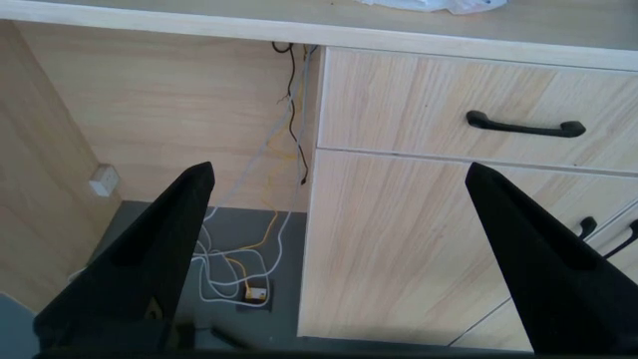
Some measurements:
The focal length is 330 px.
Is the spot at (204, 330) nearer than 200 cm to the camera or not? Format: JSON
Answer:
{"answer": true}
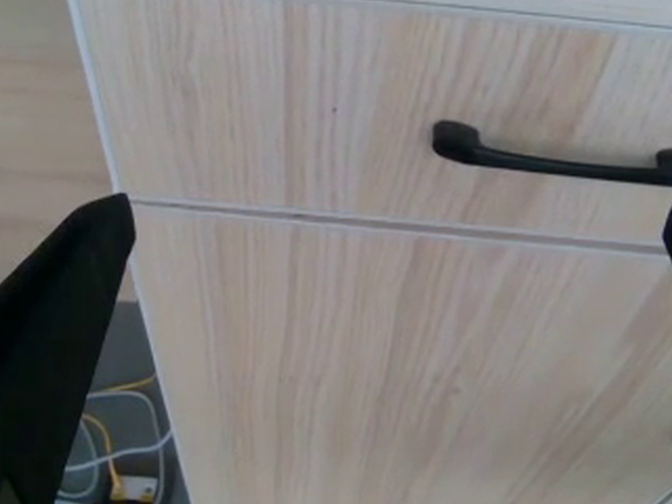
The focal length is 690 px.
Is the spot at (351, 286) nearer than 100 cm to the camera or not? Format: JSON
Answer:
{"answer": true}
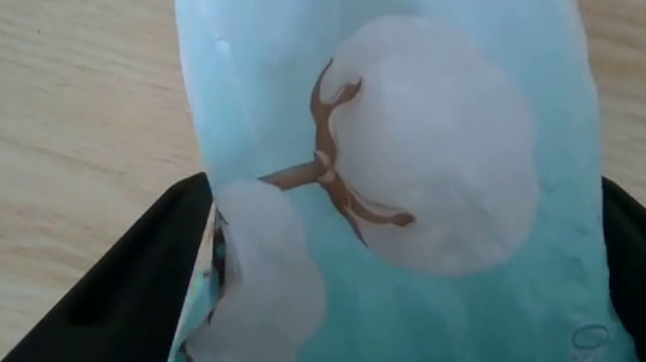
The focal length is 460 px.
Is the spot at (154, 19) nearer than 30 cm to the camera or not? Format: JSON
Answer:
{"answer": true}
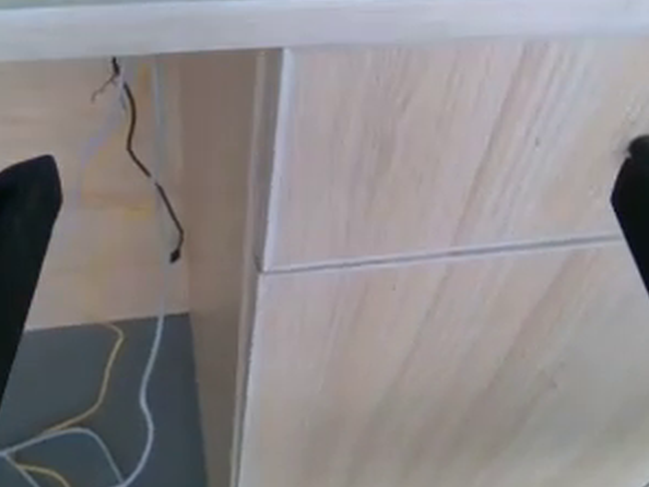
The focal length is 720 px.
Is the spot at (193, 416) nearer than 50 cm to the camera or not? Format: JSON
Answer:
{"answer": false}
